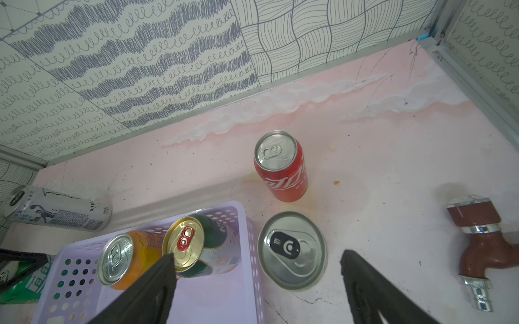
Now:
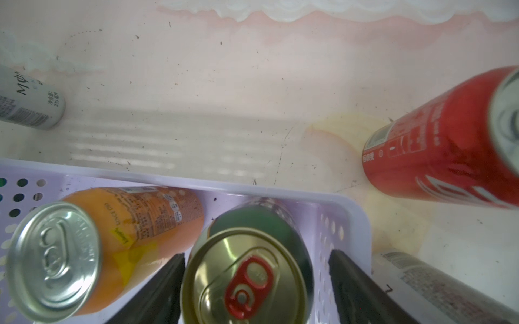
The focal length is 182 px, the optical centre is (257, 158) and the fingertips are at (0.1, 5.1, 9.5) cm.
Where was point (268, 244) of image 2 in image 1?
[192, 220]
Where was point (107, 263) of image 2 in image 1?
[135, 254]
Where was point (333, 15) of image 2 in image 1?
[246, 123]
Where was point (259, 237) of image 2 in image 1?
[189, 219]
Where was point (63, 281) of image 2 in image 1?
[118, 268]
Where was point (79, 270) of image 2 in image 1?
[124, 261]
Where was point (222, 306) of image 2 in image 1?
[177, 248]
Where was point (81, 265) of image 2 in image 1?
[125, 258]
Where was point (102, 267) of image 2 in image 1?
[133, 255]
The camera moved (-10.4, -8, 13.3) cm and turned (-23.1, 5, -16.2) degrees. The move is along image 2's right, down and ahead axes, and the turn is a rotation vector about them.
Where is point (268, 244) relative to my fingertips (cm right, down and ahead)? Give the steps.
Match in image 1: (192, 220)
Lens distortion: small
With the camera's turn undone = (192, 220) rotated by (23.1, -5, 16.2) degrees = (171, 123)
Parallax in y = 123 - 244 = -121 px
Pixels from centre = 123 - 158 = -35 px
Depth = (focal length · move down - pixels from centre · move ahead) / parallax = (182 · (-8) - (-35) · 13.3) / (-121) = (-1456 - (-465.5)) / (-121) = -990.5 / (-121) = 8.2 cm
Right of the camera ≈ 0.5 cm
Down from the camera ≈ 3.6 cm
Offset = (right, down, depth) - fingertips = (0.5, 3.6, 8.2) - (0.1, 5.1, 9.5) = (0.4, -1.5, -1.3) cm
Between the fingers? no
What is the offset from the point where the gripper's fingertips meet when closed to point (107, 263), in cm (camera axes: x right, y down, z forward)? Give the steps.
Match in image 1: (135, 254)
Lens distortion: small
With the camera's turn undone = (135, 254) rotated by (23.1, -5, 16.2) degrees = (111, 139)
Parallax in y = 139 - 263 = -124 px
Pixels from centre = 139 - 158 = -19 px
Depth = (focal length · move down - pixels from centre · move ahead) / parallax = (182 · (-8) - (-19) · 13.3) / (-124) = (-1456 - (-252.7)) / (-124) = -1203.3 / (-124) = 9.7 cm
Right of the camera ≈ -8.0 cm
Down from the camera ≈ 5.3 cm
Offset = (right, down, depth) - fingertips = (-8.0, 5.3, 9.7) - (0.1, 5.1, 9.5) = (-8.1, 0.2, 0.2) cm
Between the fingers? no
